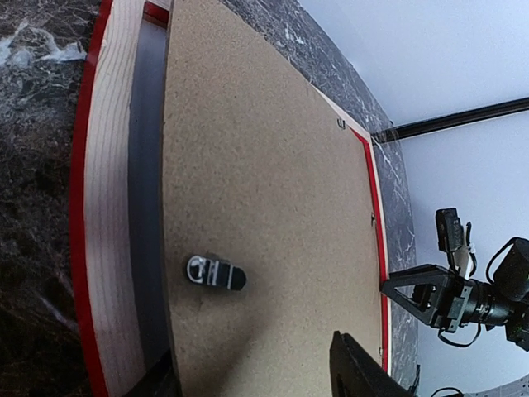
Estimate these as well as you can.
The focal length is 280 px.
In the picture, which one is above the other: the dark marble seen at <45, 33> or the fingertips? The dark marble seen at <45, 33> appears above the fingertips in the picture.
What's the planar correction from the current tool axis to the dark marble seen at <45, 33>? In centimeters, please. Move the gripper 9cm left and 12cm up.
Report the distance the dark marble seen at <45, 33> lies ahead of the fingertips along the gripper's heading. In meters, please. Roughly 0.04m.
